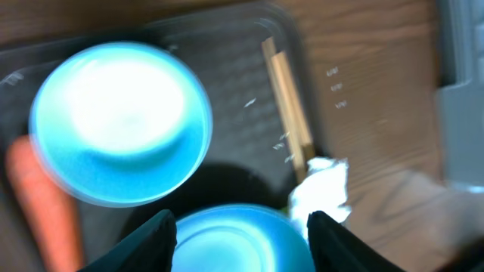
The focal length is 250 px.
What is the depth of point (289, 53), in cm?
27.1
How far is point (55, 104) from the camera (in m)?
0.18
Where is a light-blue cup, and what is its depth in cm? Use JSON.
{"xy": [122, 112], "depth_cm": 22.2}
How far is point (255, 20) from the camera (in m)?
0.25
